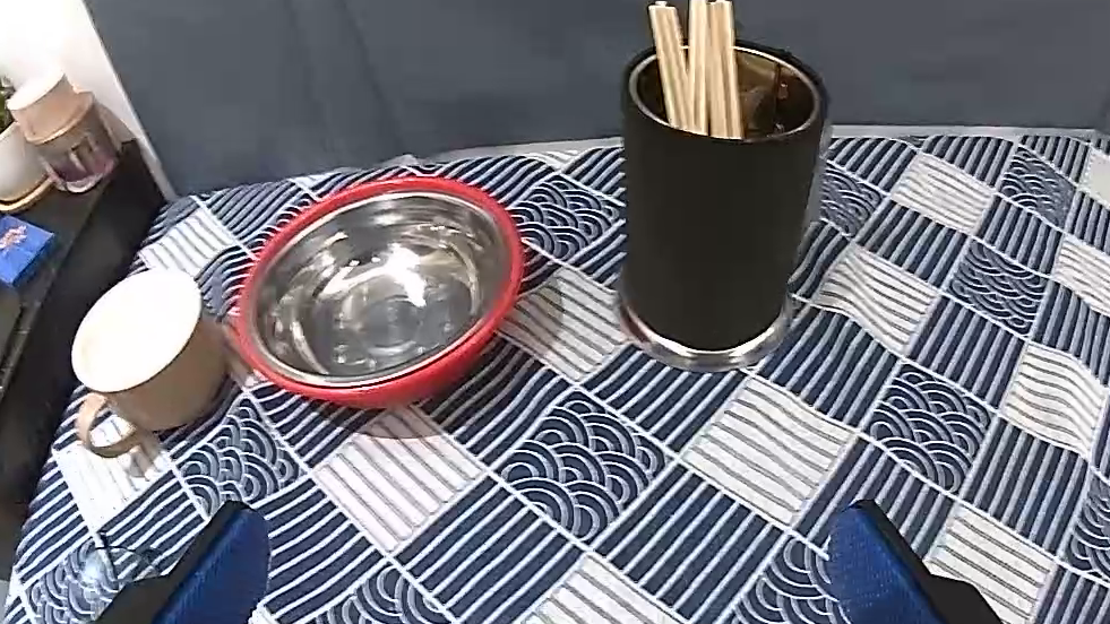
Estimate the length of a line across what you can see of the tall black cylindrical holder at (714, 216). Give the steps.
Physical size ~ 9.7 cm
Edge pixels: (626, 205), (807, 208)
Size in the image = sqrt((807 - 626)**2 + (208 - 205)**2) = 181 px
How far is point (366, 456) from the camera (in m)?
0.394
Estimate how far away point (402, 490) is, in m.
0.378
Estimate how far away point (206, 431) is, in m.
0.413
